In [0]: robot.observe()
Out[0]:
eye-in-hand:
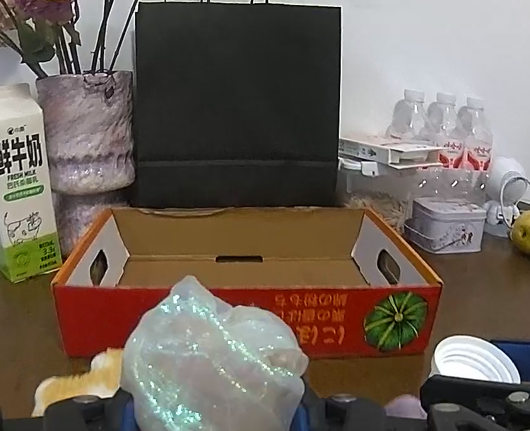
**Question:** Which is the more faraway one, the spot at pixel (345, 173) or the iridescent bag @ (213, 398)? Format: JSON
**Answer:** {"estimate": "spot at pixel (345, 173)"}

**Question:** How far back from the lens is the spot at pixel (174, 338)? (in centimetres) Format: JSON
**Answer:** {"estimate_cm": 11.3}

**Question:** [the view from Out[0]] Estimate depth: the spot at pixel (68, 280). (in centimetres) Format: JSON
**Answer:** {"estimate_cm": 37.3}

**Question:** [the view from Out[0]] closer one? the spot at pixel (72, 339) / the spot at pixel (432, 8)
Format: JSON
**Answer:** {"estimate": "spot at pixel (72, 339)"}

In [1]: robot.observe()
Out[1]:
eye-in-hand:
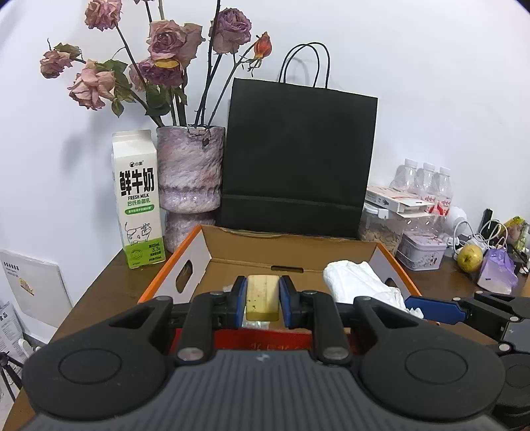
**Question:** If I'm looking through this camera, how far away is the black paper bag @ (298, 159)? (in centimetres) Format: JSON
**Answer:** {"estimate_cm": 39.9}

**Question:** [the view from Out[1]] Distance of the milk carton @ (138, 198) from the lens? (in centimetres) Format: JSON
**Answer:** {"estimate_cm": 36.0}

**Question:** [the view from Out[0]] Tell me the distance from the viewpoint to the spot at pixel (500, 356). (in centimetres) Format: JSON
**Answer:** {"estimate_cm": 17.9}

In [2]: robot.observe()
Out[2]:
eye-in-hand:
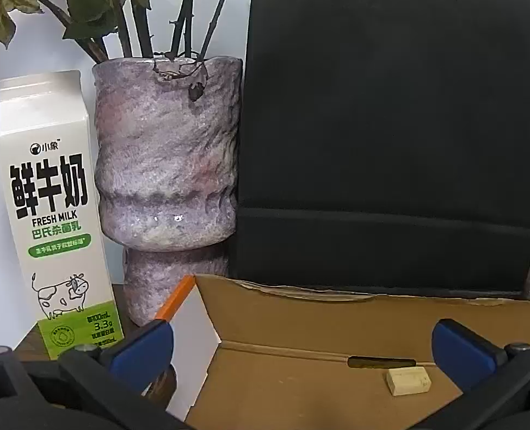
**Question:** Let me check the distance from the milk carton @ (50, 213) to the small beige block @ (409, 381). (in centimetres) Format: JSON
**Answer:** {"estimate_cm": 29.8}

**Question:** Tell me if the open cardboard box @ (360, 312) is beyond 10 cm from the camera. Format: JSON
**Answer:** {"estimate": true}

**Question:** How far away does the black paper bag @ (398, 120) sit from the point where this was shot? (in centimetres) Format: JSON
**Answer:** {"estimate_cm": 27.9}

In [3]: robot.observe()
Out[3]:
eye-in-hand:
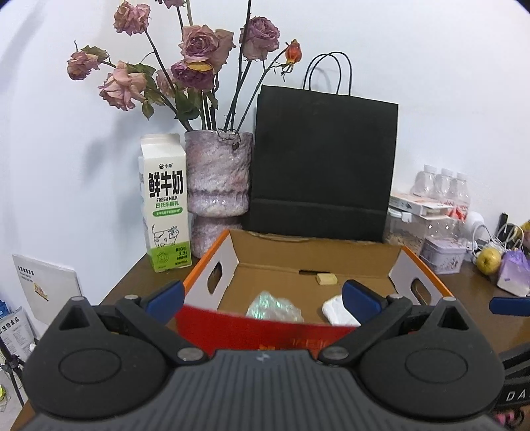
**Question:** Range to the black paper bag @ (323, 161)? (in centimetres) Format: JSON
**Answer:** {"estimate_cm": 40.4}

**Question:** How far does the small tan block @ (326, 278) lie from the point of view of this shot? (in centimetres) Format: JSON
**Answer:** {"estimate_cm": 39.9}

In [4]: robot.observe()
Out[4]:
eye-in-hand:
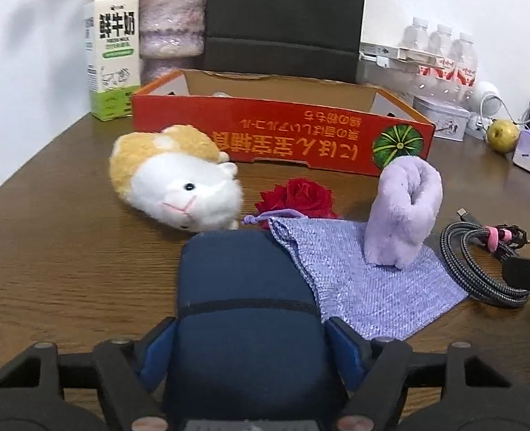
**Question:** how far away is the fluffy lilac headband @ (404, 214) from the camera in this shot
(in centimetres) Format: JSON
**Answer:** {"estimate_cm": 19.8}

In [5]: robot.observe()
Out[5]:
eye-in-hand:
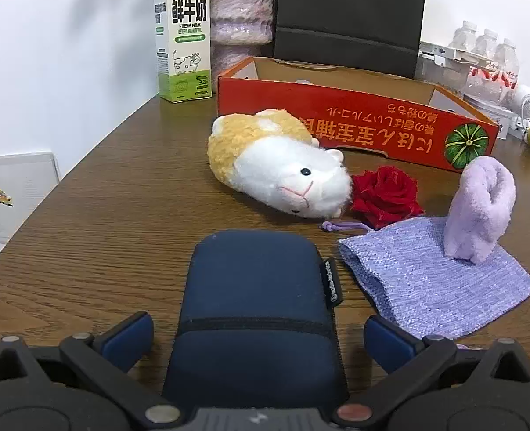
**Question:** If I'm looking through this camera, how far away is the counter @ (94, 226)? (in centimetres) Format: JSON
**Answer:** {"estimate_cm": 22.0}

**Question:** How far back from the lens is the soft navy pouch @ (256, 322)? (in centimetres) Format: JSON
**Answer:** {"estimate_cm": 12.8}

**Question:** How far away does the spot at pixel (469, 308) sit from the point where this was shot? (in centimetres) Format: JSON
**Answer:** {"estimate_cm": 16.2}

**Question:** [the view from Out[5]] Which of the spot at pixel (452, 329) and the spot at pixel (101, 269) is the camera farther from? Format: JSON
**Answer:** {"estimate": "spot at pixel (101, 269)"}

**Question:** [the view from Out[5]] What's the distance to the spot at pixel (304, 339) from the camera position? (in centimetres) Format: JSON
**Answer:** {"estimate_cm": 12.3}

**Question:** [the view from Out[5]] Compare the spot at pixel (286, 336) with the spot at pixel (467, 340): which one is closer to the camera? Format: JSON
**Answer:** {"estimate": "spot at pixel (286, 336)"}

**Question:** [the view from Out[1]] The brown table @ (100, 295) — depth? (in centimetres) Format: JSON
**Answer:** {"estimate_cm": 30.7}

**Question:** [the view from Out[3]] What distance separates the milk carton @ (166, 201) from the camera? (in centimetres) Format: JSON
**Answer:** {"estimate_cm": 37.5}

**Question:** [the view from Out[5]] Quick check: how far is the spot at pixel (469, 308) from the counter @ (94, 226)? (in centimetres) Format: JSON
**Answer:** {"estimate_cm": 25.9}

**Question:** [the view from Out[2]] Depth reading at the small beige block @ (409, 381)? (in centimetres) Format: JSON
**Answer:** {"estimate_cm": 27.9}

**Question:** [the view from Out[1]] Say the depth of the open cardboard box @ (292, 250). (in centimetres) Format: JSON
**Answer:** {"estimate_cm": 42.7}

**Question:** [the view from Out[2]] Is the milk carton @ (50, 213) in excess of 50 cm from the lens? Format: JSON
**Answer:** {"estimate": false}

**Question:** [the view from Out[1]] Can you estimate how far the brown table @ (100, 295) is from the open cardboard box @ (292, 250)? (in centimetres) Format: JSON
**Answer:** {"estimate_cm": 33.0}

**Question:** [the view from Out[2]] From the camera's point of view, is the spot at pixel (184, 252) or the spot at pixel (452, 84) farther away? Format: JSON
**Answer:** {"estimate": "spot at pixel (184, 252)"}

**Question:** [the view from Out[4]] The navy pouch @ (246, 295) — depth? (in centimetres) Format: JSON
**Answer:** {"estimate_cm": 14.3}

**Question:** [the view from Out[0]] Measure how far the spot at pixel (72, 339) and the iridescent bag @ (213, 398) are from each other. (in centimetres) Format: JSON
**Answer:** {"estimate_cm": 30.1}

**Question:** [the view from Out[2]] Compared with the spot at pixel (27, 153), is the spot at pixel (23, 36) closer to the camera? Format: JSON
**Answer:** {"estimate": false}

